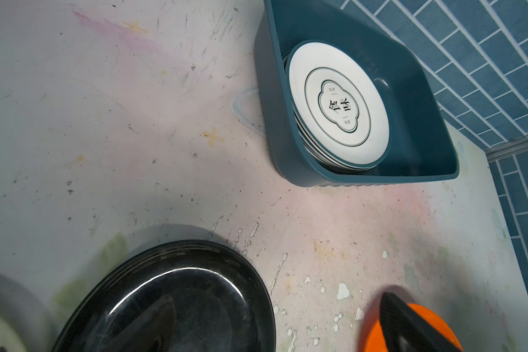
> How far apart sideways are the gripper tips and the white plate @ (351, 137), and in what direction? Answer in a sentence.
Relative to the jaws, the side-to-side position of the white plate @ (351, 137) is 4.0 inches right.
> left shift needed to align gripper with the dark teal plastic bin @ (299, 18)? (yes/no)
No
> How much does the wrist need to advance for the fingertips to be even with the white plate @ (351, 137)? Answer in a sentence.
The forward offset of the white plate @ (351, 137) from the gripper's fingertips along the approach axis is 7.9 inches.
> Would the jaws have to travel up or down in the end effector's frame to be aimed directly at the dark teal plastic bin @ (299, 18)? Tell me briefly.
Go up.
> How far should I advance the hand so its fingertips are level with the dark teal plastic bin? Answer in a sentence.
The forward distance from the fingertips along the gripper's axis to the dark teal plastic bin is 12.0 inches.
